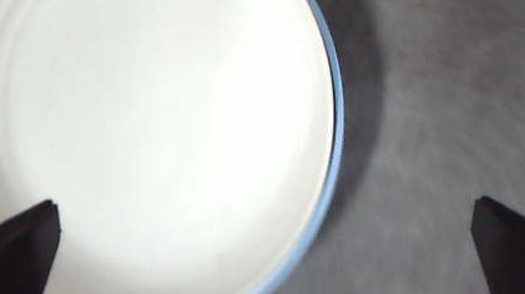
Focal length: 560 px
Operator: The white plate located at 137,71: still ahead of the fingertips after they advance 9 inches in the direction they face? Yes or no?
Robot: No
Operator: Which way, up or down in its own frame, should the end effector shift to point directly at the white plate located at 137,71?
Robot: Down
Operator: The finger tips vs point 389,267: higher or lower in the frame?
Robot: Higher
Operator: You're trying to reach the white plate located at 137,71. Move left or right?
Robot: left
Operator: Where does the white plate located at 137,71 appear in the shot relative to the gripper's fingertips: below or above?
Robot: Above
